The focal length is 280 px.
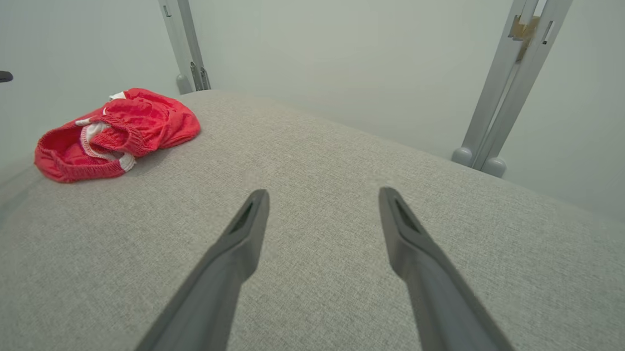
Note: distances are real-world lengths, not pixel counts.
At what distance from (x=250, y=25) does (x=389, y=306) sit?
0.858m

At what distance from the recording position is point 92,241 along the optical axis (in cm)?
24.6

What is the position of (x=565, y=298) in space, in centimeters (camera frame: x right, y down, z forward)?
(18.7, 9.1, 19.4)

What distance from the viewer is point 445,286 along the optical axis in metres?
0.067

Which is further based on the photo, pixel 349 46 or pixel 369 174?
pixel 349 46

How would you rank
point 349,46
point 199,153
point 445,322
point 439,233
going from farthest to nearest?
point 349,46
point 199,153
point 439,233
point 445,322

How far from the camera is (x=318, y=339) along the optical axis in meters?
0.176

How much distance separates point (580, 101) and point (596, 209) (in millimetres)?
214

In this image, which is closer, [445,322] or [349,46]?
[445,322]

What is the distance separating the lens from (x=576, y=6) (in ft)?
1.266

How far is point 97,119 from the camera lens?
12.32 inches

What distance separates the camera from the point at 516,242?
23.6 centimetres

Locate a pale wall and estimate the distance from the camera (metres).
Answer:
(347, 41), 0.643 metres

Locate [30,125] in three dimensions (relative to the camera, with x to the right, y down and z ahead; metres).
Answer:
(-0.734, -0.129, 0.684)

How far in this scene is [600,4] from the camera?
0.368m

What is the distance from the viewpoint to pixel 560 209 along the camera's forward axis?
0.282m

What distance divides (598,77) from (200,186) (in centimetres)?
60.5

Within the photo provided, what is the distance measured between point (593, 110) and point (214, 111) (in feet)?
2.052
